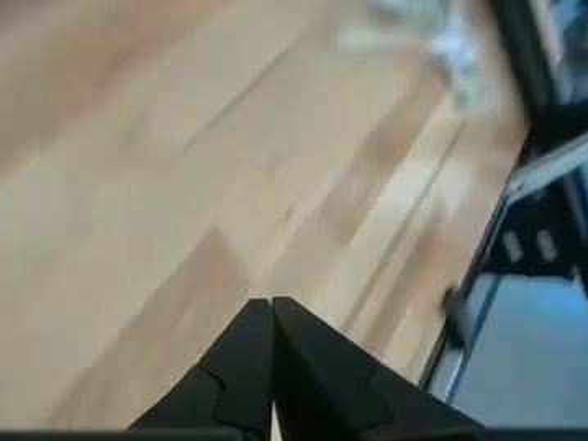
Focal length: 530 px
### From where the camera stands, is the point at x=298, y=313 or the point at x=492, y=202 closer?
The point at x=298, y=313 is nearer.

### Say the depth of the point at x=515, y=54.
The depth is 61 centimeters.

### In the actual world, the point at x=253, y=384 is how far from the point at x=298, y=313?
About 3 centimeters apart.

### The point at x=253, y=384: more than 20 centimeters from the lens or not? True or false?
False.

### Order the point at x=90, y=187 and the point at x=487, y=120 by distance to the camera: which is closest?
The point at x=90, y=187 is in front.

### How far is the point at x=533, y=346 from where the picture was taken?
Approximately 300 centimeters.

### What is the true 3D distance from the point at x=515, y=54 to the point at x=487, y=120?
About 10 centimeters, straight-line.

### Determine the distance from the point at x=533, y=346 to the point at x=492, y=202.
About 275 centimeters.

